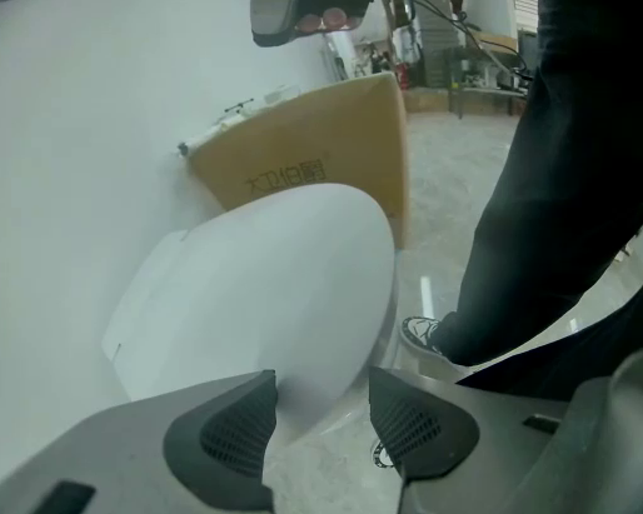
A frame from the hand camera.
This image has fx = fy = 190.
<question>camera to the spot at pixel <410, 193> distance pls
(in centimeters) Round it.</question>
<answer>Approximately 106 centimeters</answer>
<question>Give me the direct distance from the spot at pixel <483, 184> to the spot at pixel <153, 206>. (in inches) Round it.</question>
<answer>Approximately 67 inches</answer>
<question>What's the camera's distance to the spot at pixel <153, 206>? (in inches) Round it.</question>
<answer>Approximately 22 inches</answer>
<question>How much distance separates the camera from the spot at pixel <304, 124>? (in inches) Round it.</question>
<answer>Approximately 19 inches</answer>
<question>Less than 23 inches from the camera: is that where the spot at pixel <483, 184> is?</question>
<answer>No</answer>
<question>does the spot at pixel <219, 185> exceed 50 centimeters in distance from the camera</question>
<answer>Yes</answer>
